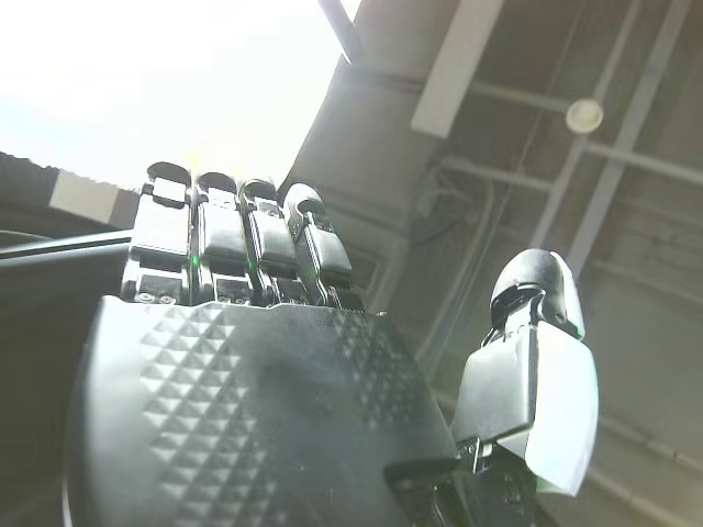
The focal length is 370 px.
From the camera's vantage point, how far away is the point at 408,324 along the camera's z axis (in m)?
2.399

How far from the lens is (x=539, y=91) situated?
1914mm

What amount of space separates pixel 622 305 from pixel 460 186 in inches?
43.05

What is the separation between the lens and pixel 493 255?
7.110 feet

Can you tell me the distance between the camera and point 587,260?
196.1 cm

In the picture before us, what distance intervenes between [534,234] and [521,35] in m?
1.052

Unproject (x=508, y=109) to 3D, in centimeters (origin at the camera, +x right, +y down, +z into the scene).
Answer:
(79.1, -98.4, 197.3)

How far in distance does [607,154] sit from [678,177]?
0.352 meters

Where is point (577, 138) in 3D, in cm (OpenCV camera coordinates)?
(112.6, -79.3, 189.3)

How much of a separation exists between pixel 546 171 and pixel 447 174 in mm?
535

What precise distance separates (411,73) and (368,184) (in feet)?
2.269

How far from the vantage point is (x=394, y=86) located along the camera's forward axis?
7.182ft

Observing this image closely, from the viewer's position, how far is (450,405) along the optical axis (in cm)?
239.2

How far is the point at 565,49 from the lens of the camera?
1.846 meters

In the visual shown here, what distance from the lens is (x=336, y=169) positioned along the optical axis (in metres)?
2.349

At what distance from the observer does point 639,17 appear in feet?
5.739

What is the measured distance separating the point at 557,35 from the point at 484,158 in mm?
691

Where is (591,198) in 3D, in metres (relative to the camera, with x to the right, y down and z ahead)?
(1.208, -0.484, 1.909)
